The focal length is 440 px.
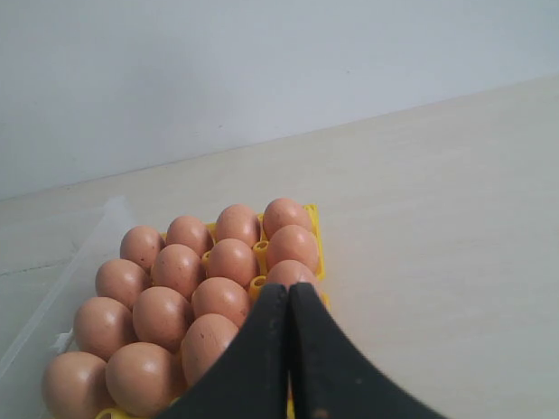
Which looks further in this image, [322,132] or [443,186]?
[322,132]

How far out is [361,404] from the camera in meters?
0.066

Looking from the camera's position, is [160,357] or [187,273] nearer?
[160,357]

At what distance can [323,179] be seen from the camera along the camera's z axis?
0.564 meters

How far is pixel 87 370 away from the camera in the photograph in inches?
11.91

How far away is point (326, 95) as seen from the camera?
665 mm

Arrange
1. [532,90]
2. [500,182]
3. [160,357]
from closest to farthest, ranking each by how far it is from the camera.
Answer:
[160,357]
[500,182]
[532,90]

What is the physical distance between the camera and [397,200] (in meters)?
0.484

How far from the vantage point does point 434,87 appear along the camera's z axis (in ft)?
2.175

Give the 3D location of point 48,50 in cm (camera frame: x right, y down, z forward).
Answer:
(-32.1, -22.2, 61.7)

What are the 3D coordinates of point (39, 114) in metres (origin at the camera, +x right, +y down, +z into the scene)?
(-0.361, -0.144, 0.672)

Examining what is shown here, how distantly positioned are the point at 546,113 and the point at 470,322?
14.75 inches

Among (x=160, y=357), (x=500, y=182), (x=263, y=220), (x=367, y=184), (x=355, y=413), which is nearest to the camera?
(x=355, y=413)

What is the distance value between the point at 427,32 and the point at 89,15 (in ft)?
1.510

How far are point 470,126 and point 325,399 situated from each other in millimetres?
591

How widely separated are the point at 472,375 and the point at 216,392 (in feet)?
0.910

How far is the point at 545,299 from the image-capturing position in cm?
33.4

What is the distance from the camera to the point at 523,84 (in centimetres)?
66.2

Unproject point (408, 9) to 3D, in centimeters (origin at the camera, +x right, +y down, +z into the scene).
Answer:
(17.5, -27.1, 59.6)

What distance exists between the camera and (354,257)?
1.391ft

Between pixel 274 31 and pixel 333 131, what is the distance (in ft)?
0.561

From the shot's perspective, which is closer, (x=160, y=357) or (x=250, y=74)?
(x=160, y=357)

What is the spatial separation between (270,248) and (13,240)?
1.090ft
